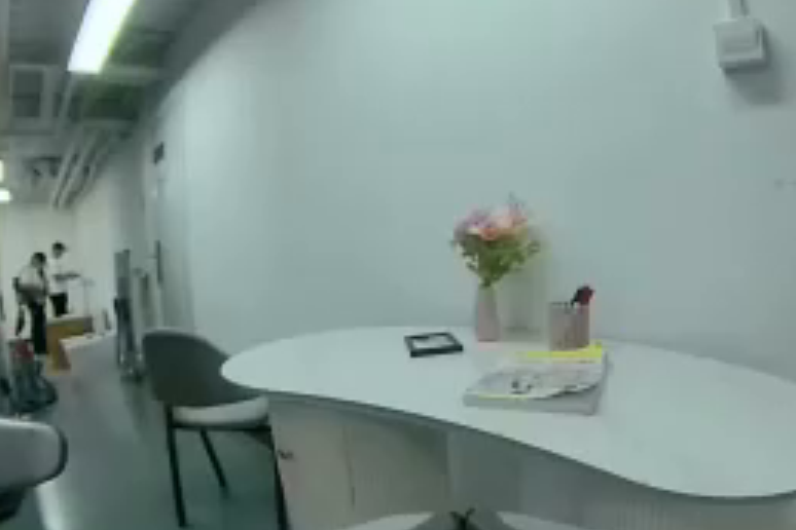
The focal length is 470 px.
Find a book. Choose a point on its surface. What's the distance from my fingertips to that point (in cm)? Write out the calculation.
Where the fingertips would meet: pixel (432, 505), depth ≈ 10.7 cm
Book: pixel (547, 377), depth ≈ 74.0 cm
Ahead = object depth − fingertip depth = 74.0 − 10.7 = 63.3 cm
Right of the fingertips ≈ 14.6 cm
Down from the fingertips ≈ 9.5 cm
Total distance = √(ahead² + right² + down²) = √(63.3² + 14.6² + 9.5²) = 65.7 cm
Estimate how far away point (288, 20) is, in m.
1.790
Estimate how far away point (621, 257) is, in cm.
99.0
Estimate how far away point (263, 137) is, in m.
1.970
